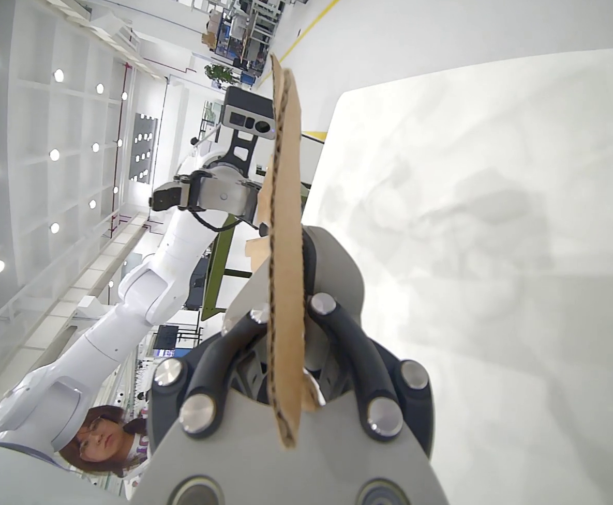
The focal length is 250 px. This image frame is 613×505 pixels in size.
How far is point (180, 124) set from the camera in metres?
5.17

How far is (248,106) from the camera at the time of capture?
0.26 m

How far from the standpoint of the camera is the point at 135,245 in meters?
5.42

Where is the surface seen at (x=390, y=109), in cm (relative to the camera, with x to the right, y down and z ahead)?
(13.7, -23.5, 38.0)

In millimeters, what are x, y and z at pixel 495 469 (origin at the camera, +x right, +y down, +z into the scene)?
(165, 191, 200)

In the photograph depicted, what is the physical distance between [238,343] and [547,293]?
242 millimetres

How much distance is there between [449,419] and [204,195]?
0.36 meters

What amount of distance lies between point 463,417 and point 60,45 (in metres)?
6.02

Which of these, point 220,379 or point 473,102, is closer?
point 220,379

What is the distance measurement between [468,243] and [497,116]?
0.444 feet

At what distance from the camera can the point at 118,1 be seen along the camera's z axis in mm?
3193

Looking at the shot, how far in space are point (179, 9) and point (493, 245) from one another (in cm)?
552.0

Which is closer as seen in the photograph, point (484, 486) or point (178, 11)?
point (484, 486)

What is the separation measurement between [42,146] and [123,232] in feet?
7.85

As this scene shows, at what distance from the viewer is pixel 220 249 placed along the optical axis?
3.057ft

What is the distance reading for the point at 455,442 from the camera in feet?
0.78

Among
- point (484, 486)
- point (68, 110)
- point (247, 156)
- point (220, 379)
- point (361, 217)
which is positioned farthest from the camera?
point (68, 110)

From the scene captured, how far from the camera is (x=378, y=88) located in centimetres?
41.4

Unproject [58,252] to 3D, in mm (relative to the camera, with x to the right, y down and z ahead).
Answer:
(-4653, 8, 4235)

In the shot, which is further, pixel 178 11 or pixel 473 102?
pixel 178 11

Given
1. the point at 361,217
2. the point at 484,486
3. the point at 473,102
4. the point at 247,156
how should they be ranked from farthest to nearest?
1. the point at 361,217
2. the point at 247,156
3. the point at 473,102
4. the point at 484,486

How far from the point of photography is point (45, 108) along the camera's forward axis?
330.0 centimetres

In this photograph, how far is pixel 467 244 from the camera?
254 mm
